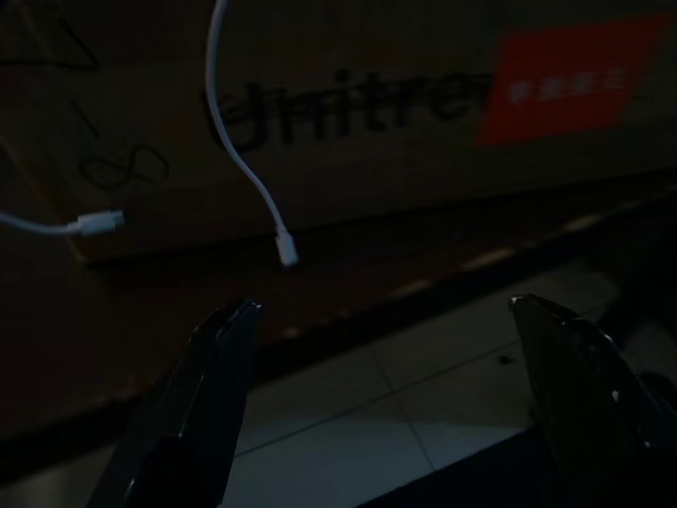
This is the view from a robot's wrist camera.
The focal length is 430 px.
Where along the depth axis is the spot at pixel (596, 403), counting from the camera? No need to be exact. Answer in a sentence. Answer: Looking through the camera, the spot at pixel (596, 403) is about 7 centimetres away.
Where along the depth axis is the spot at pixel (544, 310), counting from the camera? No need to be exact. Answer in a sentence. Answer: Looking through the camera, the spot at pixel (544, 310) is about 9 centimetres away.
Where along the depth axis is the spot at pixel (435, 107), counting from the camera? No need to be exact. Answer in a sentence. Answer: Looking through the camera, the spot at pixel (435, 107) is about 23 centimetres away.
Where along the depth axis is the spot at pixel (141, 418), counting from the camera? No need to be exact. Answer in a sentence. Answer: Looking through the camera, the spot at pixel (141, 418) is about 7 centimetres away.
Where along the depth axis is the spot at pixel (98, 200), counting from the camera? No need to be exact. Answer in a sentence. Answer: Looking through the camera, the spot at pixel (98, 200) is about 22 centimetres away.
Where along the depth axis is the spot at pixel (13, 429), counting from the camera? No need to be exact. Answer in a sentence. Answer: Looking through the camera, the spot at pixel (13, 429) is about 20 centimetres away.
